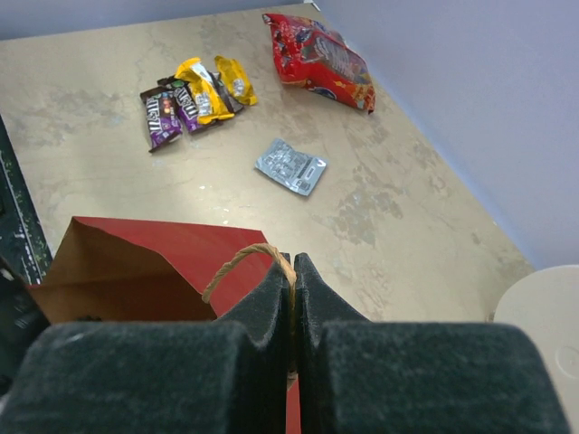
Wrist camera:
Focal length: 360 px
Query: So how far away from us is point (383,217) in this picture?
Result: 0.625 m
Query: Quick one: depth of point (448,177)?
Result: 0.711 m
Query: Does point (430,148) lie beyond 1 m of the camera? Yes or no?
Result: No
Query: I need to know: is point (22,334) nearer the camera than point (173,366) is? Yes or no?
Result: No
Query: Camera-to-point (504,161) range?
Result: 0.648 m
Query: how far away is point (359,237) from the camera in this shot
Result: 0.593 m
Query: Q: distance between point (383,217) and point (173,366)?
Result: 0.616 m
